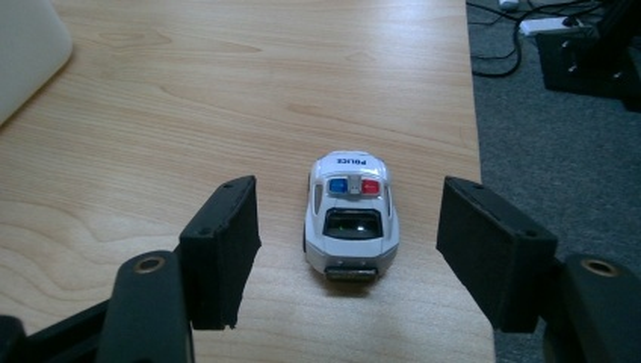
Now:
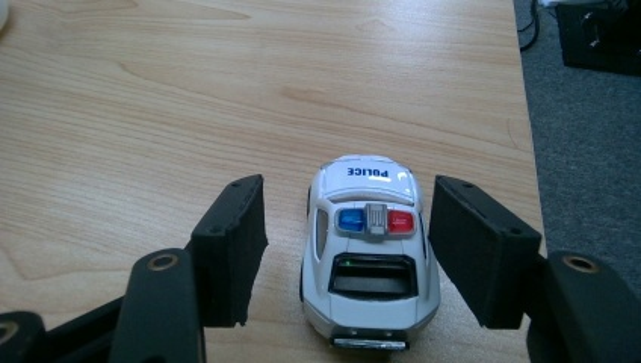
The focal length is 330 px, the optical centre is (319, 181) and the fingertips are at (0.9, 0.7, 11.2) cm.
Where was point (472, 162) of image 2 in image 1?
[431, 157]
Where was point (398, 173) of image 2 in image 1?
[373, 162]
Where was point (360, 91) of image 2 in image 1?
[348, 106]
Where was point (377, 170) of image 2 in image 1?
[358, 160]
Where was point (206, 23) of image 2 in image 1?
[227, 55]
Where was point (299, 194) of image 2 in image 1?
[301, 181]
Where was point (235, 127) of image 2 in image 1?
[252, 133]
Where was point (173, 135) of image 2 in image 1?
[204, 139]
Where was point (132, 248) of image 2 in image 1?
[177, 220]
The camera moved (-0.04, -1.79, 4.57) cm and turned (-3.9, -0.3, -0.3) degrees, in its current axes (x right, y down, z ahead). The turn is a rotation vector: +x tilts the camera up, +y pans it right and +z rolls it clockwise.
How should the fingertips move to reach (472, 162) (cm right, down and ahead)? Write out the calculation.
Match in image 1: (431, 157)
Lens distortion: small
Without the rotation = (431, 157) rotated by (3.9, 0.3, 0.3) degrees = (434, 135)
Disparity in x = 434 − 472 = -38 px
Pixels from centre = 434 − 319 = 115 px
Depth = (focal length × move right − pixels from centre × move ahead) / disparity = (330 × (-0.04) − 115 × 4.57) / (-38) = (-13.2 − 525.55) / (-38) = -538.75 / (-38) = 14.2 cm
Right of the camera = (x − centre x) × depth / focal length = (472 − 319) × 14.2 / 330 = 6.6 cm
Down from the camera = (y − centre y) × depth / focal length = (162 − 181) × 14.2 / 330 = -0.8 cm
Offset = (right, down, depth) − fingertips = (6.6, -0.8, 14.2) − (0.9, 0.7, 11.2) = (5.7, -1.5, 3.0) cm
Between the fingers? no
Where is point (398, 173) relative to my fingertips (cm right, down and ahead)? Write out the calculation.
Match in image 1: (373, 162)
Lens distortion: small
Without the rotation = (373, 162) rotated by (3.9, 0.3, 0.3) degrees = (375, 140)
Disparity in y = 140 − 173 = -33 px
Pixels from centre = 140 − 181 = -41 px
Depth = (focal length × move down − pixels from centre × move ahead) / disparity = (330 × (-1.79) − (-41) × 4.57) / (-33) = (-590.7 − (-187.37)) / (-33) = -403.33 / (-33) = 12.2 cm
Right of the camera = (x − centre x) × depth / focal length = (398 − 319) × 12.2 / 330 = 2.9 cm
Down from the camera = (y − centre y) × depth / focal length = (173 − 181) × 12.2 / 330 = -0.3 cm
Offset = (right, down, depth) − fingertips = (2.9, -0.3, 12.2) − (0.9, 0.7, 11.2) = (2.0, -1.0, 1.0) cm
Between the fingers? maybe
